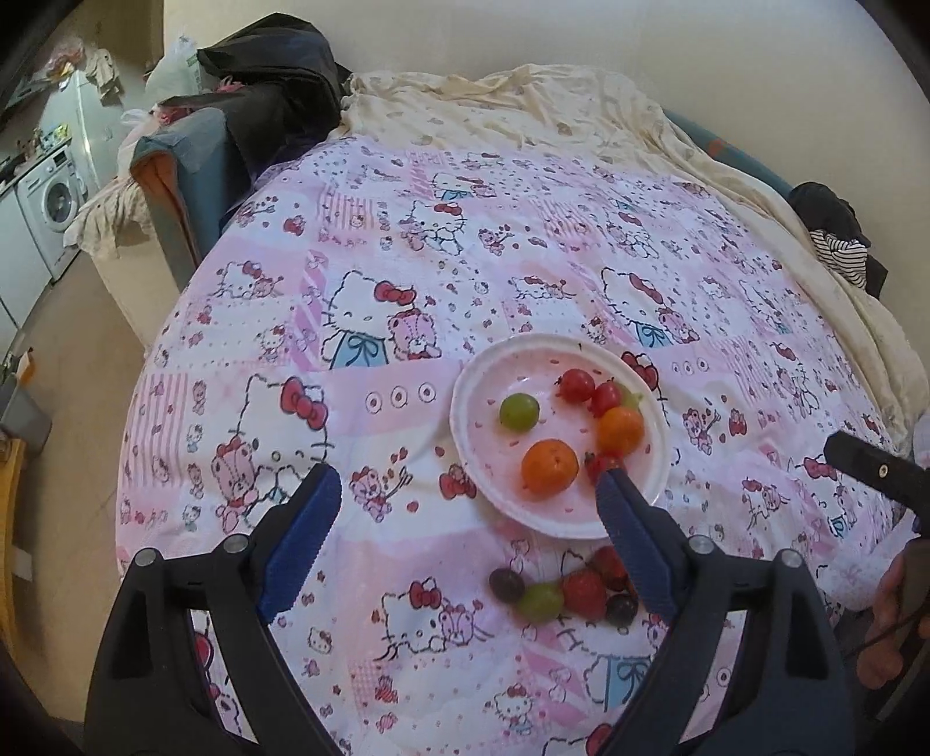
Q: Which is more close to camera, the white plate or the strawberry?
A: Comparing how far the white plate and the strawberry are from the camera, the nearer is the strawberry.
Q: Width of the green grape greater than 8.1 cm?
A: no
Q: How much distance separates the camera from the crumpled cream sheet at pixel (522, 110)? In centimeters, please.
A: The range from the camera to the crumpled cream sheet is 103.1 cm.
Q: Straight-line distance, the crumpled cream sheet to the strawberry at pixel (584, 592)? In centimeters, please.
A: The Euclidean distance from the crumpled cream sheet to the strawberry measures 138.1 cm.
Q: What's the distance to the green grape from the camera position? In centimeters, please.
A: The green grape appears at a camera distance of 29.0 cm.
